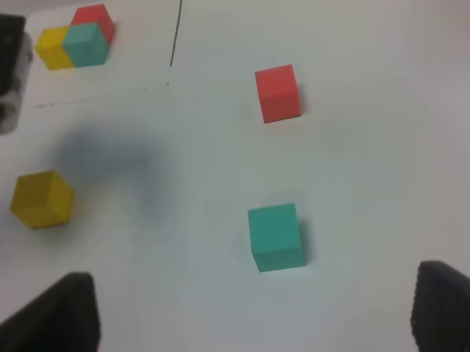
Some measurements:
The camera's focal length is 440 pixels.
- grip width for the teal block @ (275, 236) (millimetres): 39
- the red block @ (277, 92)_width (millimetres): 40
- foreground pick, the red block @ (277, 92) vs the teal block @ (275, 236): teal block
